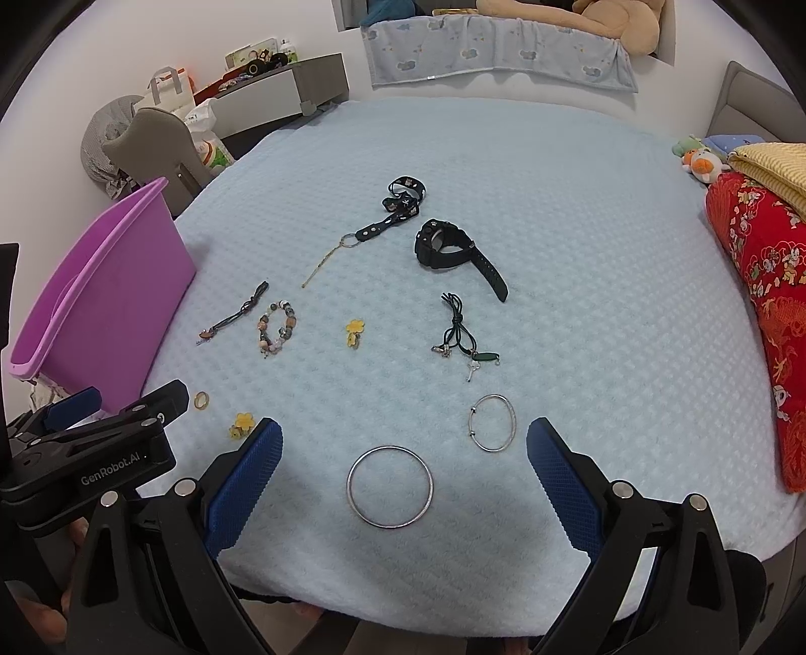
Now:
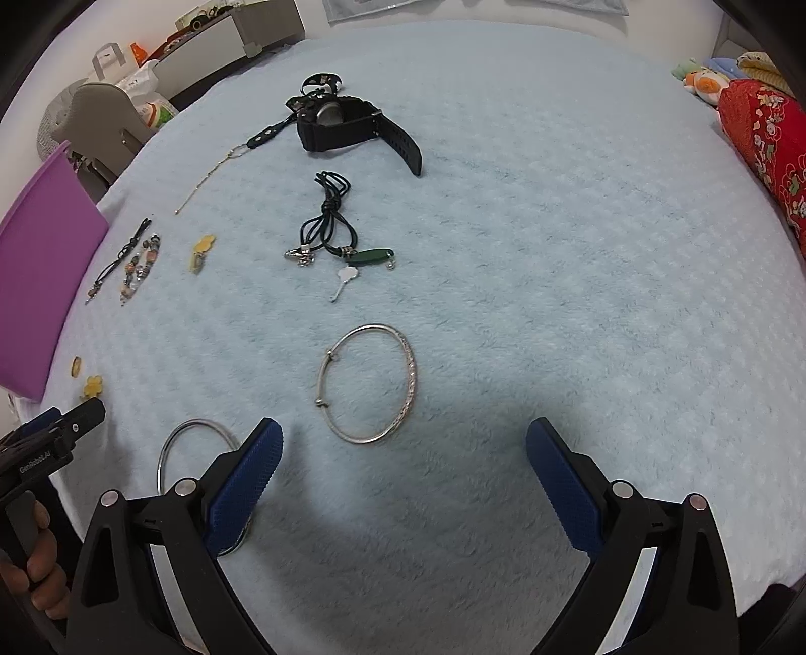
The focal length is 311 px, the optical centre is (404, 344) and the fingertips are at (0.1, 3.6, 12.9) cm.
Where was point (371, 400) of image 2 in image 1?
[495, 432]
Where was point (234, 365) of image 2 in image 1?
[410, 414]
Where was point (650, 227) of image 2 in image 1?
[631, 336]
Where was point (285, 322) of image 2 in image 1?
[441, 391]
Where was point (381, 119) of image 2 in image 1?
[476, 252]
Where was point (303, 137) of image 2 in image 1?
[420, 255]
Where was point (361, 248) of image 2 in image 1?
[479, 350]
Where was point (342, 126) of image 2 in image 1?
[450, 253]
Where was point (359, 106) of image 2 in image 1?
[456, 233]
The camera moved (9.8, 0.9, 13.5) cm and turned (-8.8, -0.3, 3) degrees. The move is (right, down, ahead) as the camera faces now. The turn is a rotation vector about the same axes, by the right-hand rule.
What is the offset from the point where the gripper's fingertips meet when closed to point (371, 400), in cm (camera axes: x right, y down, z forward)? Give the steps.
Same point in image 1: (495, 432)
Lens distortion: too large to triangulate
Depth by eye: about 12.7 cm
Right of the camera = (x - centre x) * depth / focal length = (371 - 404) * 12.7 / 311 = -1.3 cm
Down from the camera = (y - centre y) * depth / focal length = (400 - 344) * 12.7 / 311 = 2.3 cm
Offset = (right, down, depth) - fingertips = (-1.3, 2.3, 12.7) - (0.1, 3.6, 12.9) = (-1.4, -1.3, -0.2) cm
Is that point where the fingertips would close? maybe
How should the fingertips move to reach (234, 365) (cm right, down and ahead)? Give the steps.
Same point in image 1: (410, 414)
Lens distortion: too large to triangulate
Depth by eye: about 14.4 cm
Right of the camera: about -8.8 cm
Down from the camera: about 1.0 cm
Offset = (right, down, depth) - fingertips = (-8.8, 1.0, 14.4) - (0.1, 3.6, 12.9) = (-8.9, -2.6, 1.5) cm
Is that point where the fingertips would close? no
